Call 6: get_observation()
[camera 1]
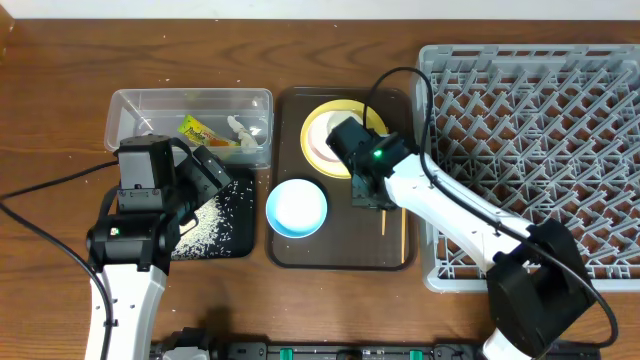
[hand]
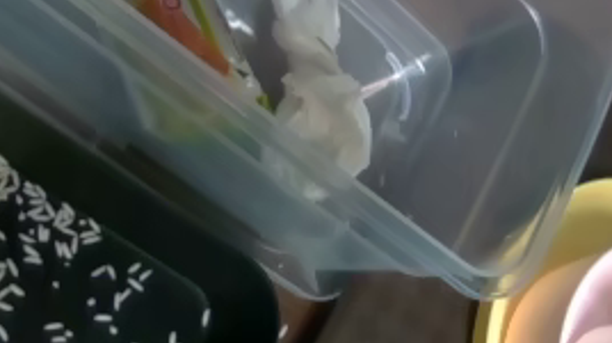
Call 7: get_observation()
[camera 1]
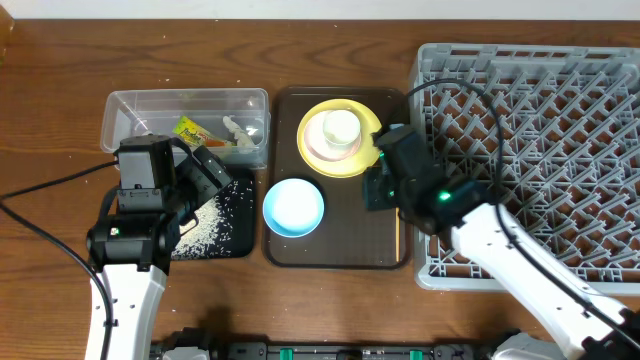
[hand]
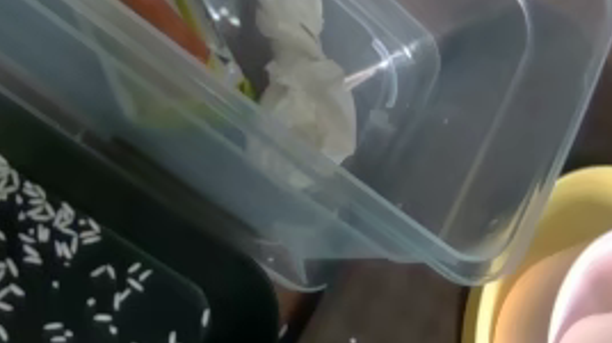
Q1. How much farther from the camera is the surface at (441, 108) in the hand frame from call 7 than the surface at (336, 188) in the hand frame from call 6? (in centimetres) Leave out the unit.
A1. 12.2

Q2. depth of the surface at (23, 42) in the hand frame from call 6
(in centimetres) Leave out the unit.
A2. 23.2

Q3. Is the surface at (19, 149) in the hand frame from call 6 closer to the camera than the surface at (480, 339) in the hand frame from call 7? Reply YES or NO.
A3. YES

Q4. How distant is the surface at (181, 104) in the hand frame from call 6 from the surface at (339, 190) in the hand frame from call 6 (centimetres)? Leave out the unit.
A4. 5.2

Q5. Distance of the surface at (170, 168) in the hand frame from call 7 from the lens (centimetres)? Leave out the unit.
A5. 27.9

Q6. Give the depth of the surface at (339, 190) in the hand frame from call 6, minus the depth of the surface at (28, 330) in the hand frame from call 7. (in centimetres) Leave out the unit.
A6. -3.6

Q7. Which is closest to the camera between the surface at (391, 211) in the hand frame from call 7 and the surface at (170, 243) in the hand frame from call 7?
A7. surface at (391, 211) in the hand frame from call 7

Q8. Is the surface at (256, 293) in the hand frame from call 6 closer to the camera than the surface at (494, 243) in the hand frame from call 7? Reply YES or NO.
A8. NO

